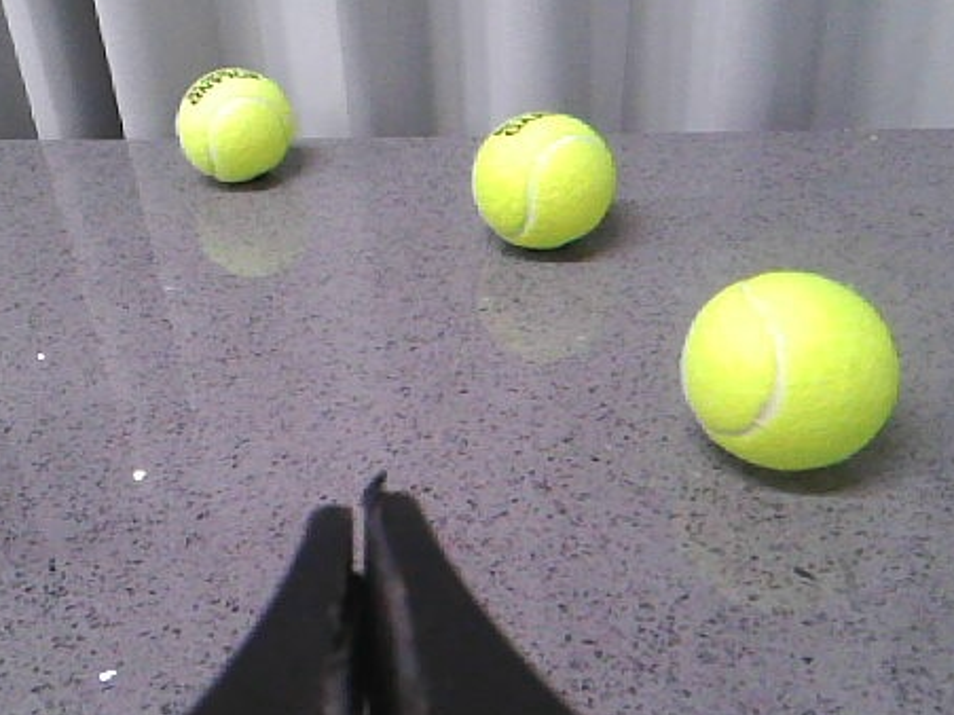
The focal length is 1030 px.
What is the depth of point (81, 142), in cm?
71.2
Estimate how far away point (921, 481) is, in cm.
33.8
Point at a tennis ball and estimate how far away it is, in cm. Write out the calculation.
Pixel: (787, 358)
Opposite edges: (791, 271), (791, 468)
Size in the image = 468 − 271 = 197 px
Actual size ≈ 6.3 cm
Depth = focal length × actual size / size in the image = 1030 × 6.3 / 197 = 32.9 cm
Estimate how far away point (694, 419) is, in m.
0.377
